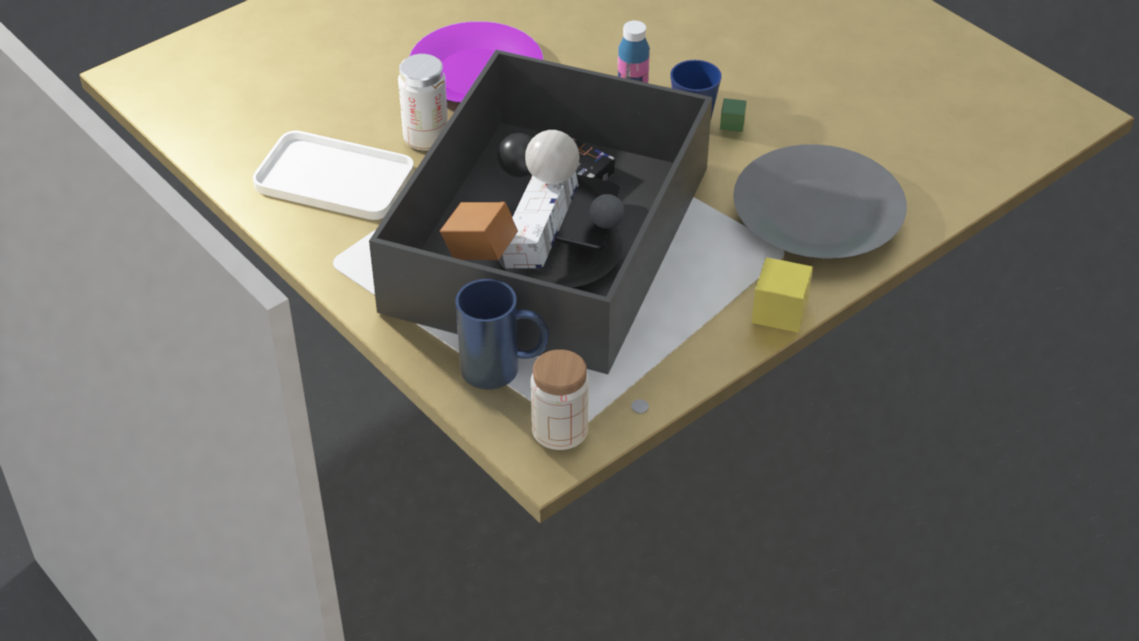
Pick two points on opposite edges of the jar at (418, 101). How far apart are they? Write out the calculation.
True size ≈ 6.0 cm
Edges: (400, 103), (446, 100)
Size in pixels = √((446 - 400)² + (103 - 100)²) = 46 px
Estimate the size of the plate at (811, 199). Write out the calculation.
True size ≈ 22.1 cm
Edges: (734, 192), (906, 209)
Size in pixels = √((906 - 734)² + (209 - 192)²) = 173 px
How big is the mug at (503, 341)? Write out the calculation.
True size ≈ 12.2 cm
Edges: (499, 281), (506, 384)
Size in pixels = √((506 - 499)² + (384 - 281)²) = 103 px
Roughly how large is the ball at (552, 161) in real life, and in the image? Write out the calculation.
True size ≈ 6.5 cm
Edges: (552, 130), (552, 183)
Size in pixels = 183 - 130 = 53 px
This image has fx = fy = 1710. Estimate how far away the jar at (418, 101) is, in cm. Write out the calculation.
Depth = focal length × true size / size in pixels = 1710 × 6.0 / 46 = 223.0 cm
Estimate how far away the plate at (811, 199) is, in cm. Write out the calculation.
Depth = focal length × true size / size in pixels = 1710 × 22.1 / 173 = 218.4 cm
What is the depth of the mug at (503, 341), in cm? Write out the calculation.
Depth = focal length × true size / size in pixels = 1710 × 12.2 / 103 = 202.5 cm
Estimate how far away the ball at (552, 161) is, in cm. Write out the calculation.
Depth = focal length × true size / size in pixels = 1710 × 6.5 / 53 = 209.7 cm
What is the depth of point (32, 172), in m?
1.757
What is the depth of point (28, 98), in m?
1.642
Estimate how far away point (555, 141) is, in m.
2.092
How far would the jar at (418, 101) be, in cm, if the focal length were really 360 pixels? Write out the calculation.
Depth = focal length × true size / size in pixels = 360 × 6.0 / 46 = 47.0 cm
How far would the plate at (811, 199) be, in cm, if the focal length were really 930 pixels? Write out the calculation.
Depth = focal length × true size / size in pixels = 930 × 22.1 / 173 = 118.8 cm
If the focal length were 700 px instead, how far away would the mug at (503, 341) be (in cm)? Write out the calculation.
Depth = focal length × true size / size in pixels = 700 × 12.2 / 103 = 82.9 cm
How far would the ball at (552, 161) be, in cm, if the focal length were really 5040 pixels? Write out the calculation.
Depth = focal length × true size / size in pixels = 5040 × 6.5 / 53 = 618.1 cm
